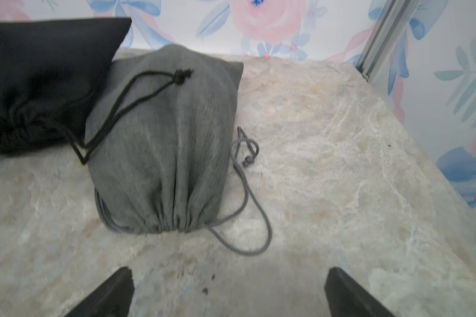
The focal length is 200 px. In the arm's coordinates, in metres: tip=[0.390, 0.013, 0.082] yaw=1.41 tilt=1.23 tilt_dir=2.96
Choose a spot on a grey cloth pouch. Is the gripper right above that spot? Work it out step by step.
Grey cloth pouch: pixel (159, 159)
Going straight down, the gripper lands at: (226, 314)
Offset right in the image ≈ -0.058 m
Offset up in the image ≈ 0.082 m
Image right, in the arm's axes = (cos(yaw), sin(yaw)) = (cos(1.41), sin(1.41)) = (0.160, 0.987)
Image up, in the arm's axes = (-sin(yaw), cos(yaw)) = (-0.987, 0.160)
Move = offset right * image right + offset up * image up = -0.058 * (0.160, 0.987) + 0.082 * (-0.987, 0.160) = (-0.090, -0.044) m
Goal = tip + move = (0.390, 0.013) + (-0.090, -0.044) = (0.300, -0.031) m
Distance to move = sqrt((-0.090)^2 + (-0.044)^2) = 0.100 m
Lined up (within 0.02 m)? 0.100 >= 0.02, so no
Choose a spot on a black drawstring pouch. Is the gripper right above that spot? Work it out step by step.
Black drawstring pouch: pixel (31, 69)
Going straight down, the gripper lands at: (226, 314)
Offset right in the image ≈ -0.186 m
Offset up in the image ≈ 0.153 m
Image right, in the arm's axes = (cos(yaw), sin(yaw)) = (cos(1.41), sin(1.41)) = (0.160, 0.987)
Image up, in the arm's axes = (-sin(yaw), cos(yaw)) = (-0.987, 0.160)
Move = offset right * image right + offset up * image up = -0.186 * (0.160, 0.987) + 0.153 * (-0.987, 0.160) = (-0.181, -0.159) m
Goal = tip + move = (0.390, 0.013) + (-0.181, -0.159) = (0.209, -0.146) m
Distance to move = sqrt((-0.181)^2 + (-0.159)^2) = 0.241 m
Lined up (within 0.02 m)? 0.241 >= 0.02, so no
